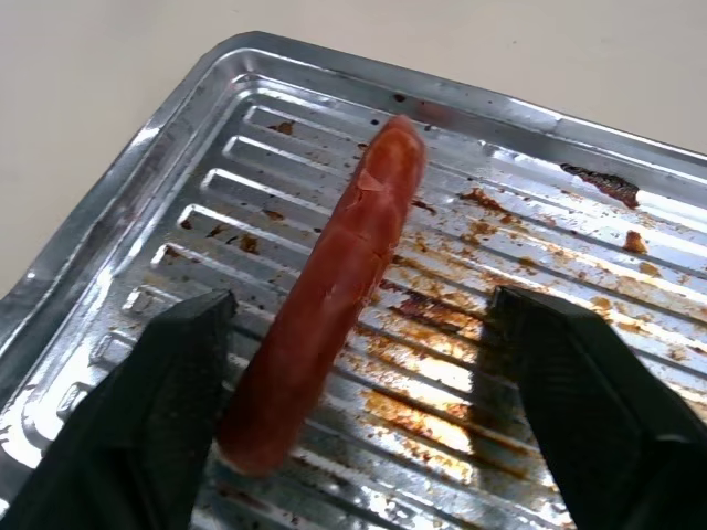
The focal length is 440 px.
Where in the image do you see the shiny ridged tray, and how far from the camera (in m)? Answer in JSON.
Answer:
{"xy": [574, 211], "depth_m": 0.124}

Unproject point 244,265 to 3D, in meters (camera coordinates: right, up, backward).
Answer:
(-0.028, -0.001, -0.120)

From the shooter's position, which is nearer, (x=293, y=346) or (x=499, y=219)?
(x=293, y=346)

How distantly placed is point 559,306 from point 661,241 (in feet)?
0.21

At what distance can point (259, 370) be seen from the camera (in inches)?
3.66

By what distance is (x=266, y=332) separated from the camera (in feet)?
0.34

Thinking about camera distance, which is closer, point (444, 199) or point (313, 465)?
point (313, 465)

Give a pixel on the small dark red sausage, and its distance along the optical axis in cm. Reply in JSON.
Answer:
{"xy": [333, 292], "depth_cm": 9.5}

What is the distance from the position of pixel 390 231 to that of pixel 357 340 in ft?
0.09

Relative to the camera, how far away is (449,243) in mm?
121

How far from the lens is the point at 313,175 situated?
13.4 centimetres

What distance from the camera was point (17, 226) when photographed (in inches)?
5.22

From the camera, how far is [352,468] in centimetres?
9.4

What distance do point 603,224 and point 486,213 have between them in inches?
1.28

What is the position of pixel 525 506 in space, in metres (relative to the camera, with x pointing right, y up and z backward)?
(0.037, -0.050, -0.089)

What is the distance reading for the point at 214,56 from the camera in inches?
5.64

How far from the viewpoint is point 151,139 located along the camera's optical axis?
12.7 cm

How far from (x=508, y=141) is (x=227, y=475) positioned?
11.7 cm
